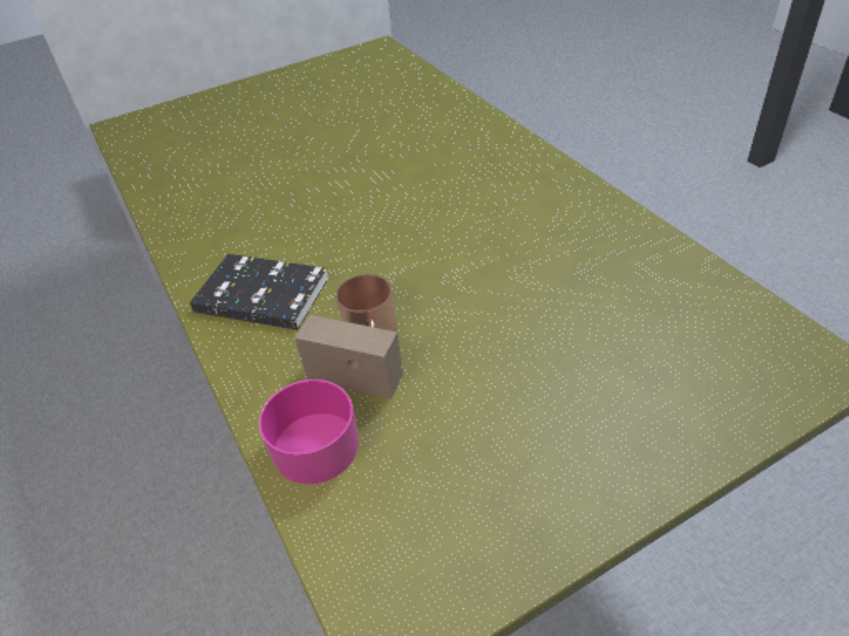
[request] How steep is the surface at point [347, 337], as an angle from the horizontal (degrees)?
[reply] 0
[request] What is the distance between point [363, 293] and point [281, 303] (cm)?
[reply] 14.5
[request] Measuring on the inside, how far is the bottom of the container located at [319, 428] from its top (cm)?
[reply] 7.1
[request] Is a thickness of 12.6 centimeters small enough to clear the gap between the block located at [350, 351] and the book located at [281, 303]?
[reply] No
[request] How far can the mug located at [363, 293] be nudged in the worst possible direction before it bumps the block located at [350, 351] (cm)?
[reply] 1.1
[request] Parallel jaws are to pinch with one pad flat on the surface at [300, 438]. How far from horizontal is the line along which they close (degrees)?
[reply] 90
